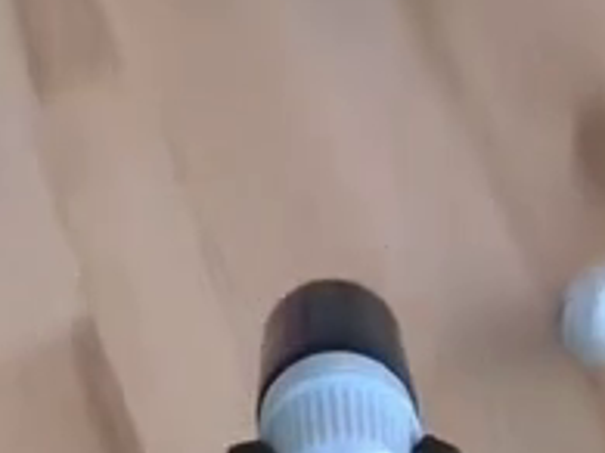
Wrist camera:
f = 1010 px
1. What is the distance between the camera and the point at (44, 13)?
12.8 inches
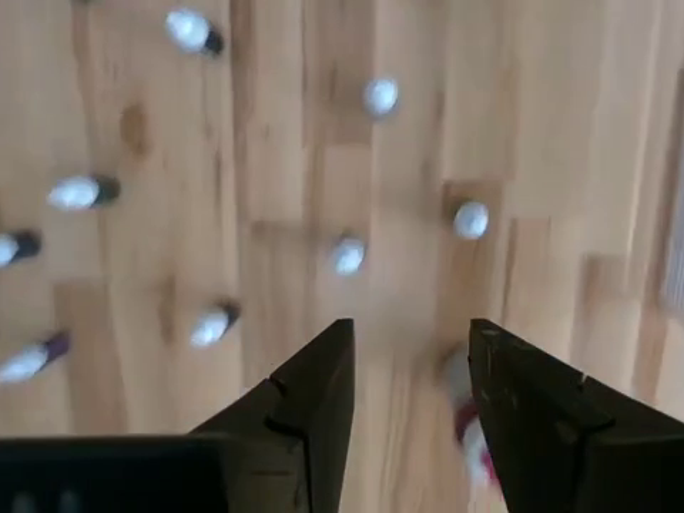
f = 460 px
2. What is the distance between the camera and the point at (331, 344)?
3.6 inches
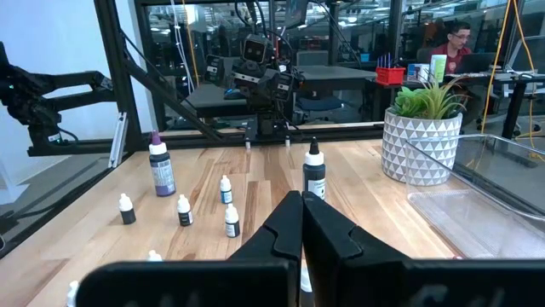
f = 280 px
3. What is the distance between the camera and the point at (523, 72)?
92.3 inches
